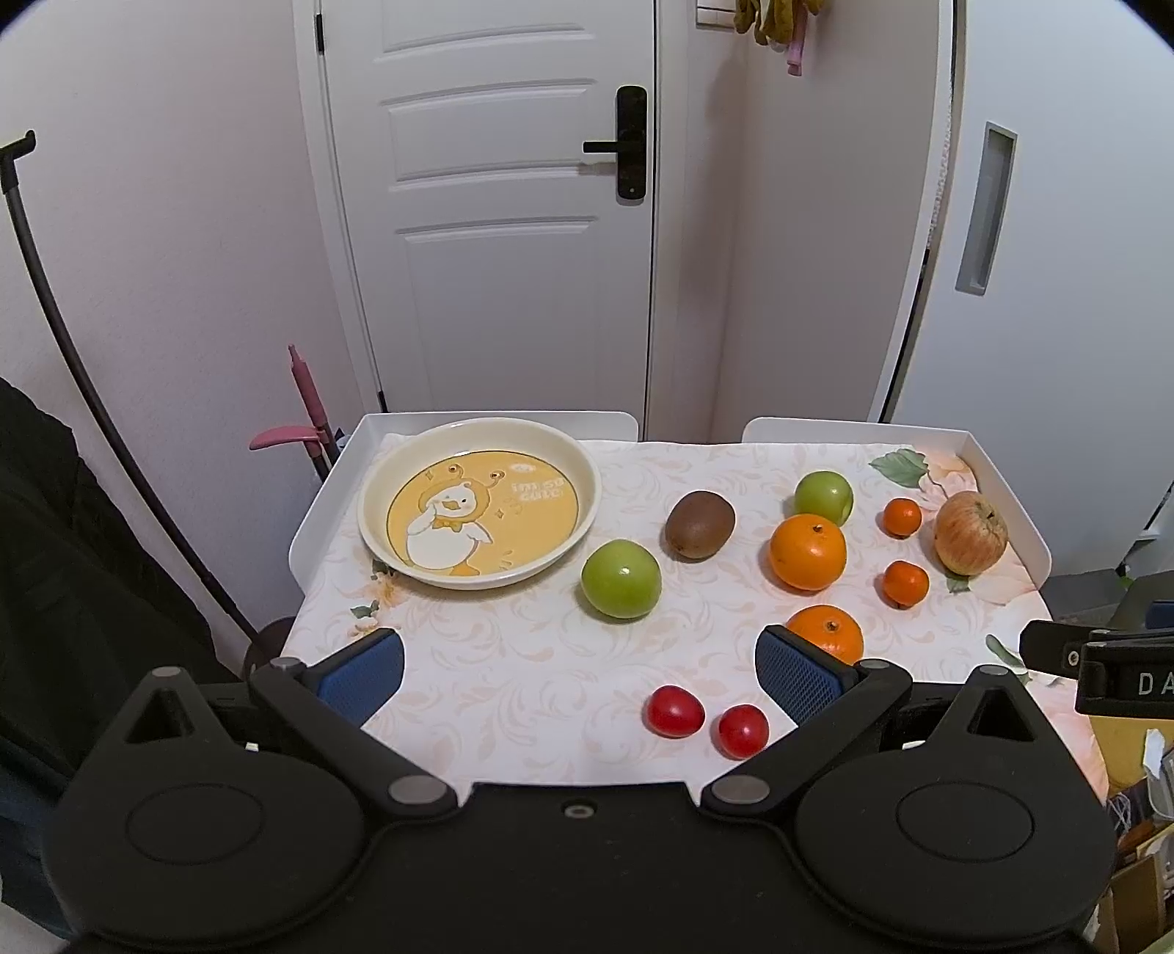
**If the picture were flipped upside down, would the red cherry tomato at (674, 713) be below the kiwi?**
no

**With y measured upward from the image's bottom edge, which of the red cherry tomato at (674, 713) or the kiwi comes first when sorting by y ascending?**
the red cherry tomato

